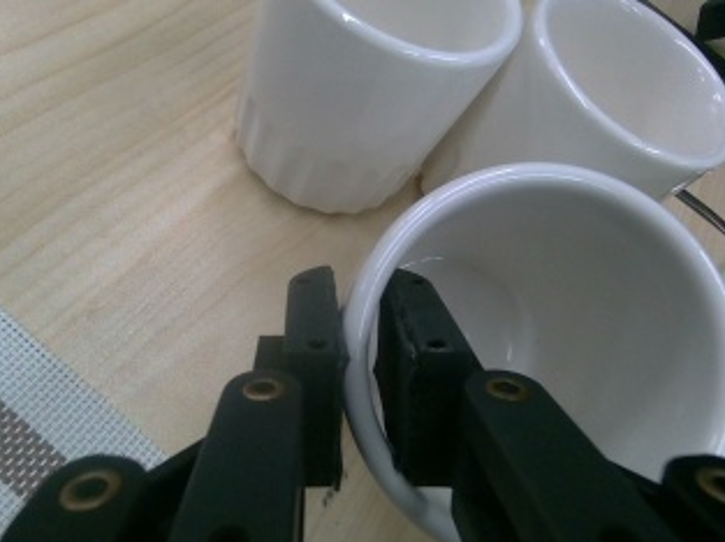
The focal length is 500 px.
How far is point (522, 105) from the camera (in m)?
0.126
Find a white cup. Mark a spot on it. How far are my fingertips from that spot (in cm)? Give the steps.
Where the fingertips would meet: at (351, 311), depth ≈ 11.4 cm
White cup: at (371, 68), depth ≈ 10.8 cm
Ahead = object depth - fingertip depth = 10.8 - 11.4 = -0.6 cm
Right of the fingertips ≈ 0.4 cm
Down from the fingertips ≈ -5.3 cm
Distance = √(ahead² + right² + down²) = √((-0.6)² + 0.4² + (-5.3)²) = 5.3 cm
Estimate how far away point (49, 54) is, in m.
0.160
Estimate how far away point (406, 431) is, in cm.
7.9
